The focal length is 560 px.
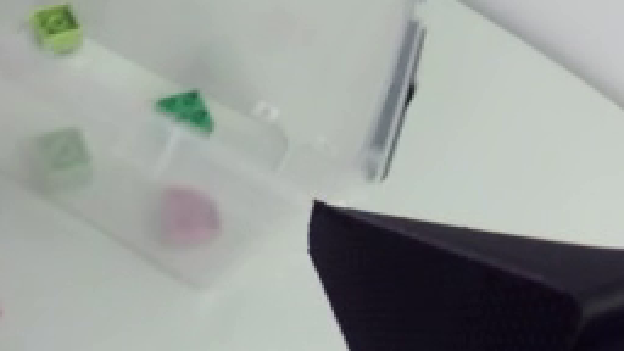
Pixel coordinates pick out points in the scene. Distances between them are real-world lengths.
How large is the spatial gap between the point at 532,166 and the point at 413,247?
0.45 m

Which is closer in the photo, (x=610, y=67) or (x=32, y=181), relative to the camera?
(x=32, y=181)

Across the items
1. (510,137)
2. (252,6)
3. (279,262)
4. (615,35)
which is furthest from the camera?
(615,35)

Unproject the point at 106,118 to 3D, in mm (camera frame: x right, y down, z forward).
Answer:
(-69, -19, 177)

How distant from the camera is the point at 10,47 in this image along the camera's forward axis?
17.1 cm

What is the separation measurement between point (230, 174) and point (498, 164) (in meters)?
0.35

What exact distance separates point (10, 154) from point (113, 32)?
0.463ft

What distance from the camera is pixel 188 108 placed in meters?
0.37

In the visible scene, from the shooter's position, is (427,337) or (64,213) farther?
(64,213)

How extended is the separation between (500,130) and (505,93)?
1.94 inches

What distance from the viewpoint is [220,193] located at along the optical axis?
186 millimetres

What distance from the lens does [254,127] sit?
1.332ft

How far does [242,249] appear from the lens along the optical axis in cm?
25.1

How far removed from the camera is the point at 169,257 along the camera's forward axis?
0.30m

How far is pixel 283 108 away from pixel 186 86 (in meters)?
0.08

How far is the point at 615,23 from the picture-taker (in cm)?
53.5

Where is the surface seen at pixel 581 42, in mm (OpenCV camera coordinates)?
(316, -130, 570)

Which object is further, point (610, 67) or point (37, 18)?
point (610, 67)

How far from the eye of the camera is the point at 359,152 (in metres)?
0.21

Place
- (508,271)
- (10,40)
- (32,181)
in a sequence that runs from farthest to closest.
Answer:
(32,181) > (10,40) > (508,271)

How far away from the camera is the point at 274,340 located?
33.6cm

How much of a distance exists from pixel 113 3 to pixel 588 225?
1.489 ft

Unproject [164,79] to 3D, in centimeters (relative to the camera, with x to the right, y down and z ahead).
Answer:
(-11.0, -7.2, 40.1)
